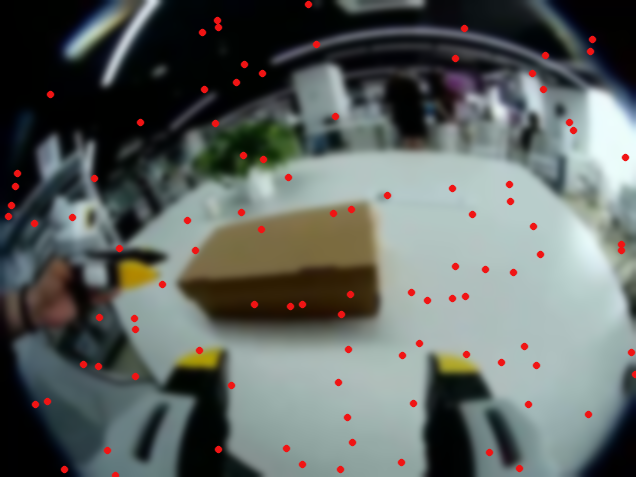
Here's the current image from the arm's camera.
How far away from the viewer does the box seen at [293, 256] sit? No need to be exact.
approximately 245 millimeters

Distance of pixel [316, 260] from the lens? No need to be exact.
approximately 229 millimeters

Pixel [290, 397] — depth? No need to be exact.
approximately 196 millimeters

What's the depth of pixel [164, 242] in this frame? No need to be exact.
approximately 684 millimeters

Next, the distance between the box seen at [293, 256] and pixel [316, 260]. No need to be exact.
approximately 32 millimeters

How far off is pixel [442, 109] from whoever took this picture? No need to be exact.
approximately 1804 millimeters

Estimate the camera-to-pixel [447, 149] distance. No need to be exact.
approximately 2111 millimeters

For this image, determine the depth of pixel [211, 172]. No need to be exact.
approximately 622 millimeters

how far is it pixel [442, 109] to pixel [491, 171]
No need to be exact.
approximately 2061 millimeters

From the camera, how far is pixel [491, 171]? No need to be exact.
approximately 575 millimeters

